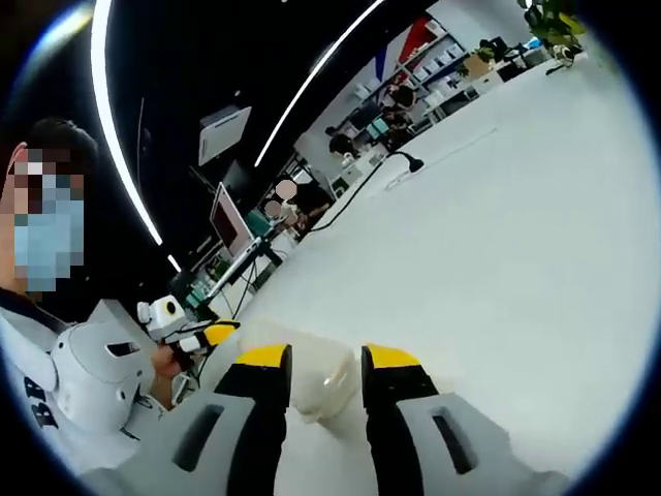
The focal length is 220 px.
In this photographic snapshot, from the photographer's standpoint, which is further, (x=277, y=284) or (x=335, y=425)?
(x=277, y=284)

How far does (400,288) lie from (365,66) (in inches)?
224.48

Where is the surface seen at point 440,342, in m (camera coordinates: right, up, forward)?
(0.067, -0.056, 0.108)

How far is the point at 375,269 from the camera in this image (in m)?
0.243

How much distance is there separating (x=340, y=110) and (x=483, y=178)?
540.3cm

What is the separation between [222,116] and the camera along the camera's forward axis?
244.9 centimetres

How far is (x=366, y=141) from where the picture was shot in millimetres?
4045

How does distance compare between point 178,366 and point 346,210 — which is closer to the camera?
point 178,366

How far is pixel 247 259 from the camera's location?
680 millimetres

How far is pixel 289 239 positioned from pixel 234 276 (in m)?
1.505

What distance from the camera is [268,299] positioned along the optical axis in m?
0.501

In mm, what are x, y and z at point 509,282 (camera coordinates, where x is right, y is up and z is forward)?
(109, -21, 95)

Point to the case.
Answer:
(320,382)

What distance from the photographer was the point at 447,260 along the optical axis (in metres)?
0.158

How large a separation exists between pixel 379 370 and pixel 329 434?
76mm

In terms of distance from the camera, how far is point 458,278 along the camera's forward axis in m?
0.135

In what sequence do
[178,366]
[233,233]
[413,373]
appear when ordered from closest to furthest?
[413,373] < [178,366] < [233,233]

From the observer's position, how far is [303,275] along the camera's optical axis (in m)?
0.443
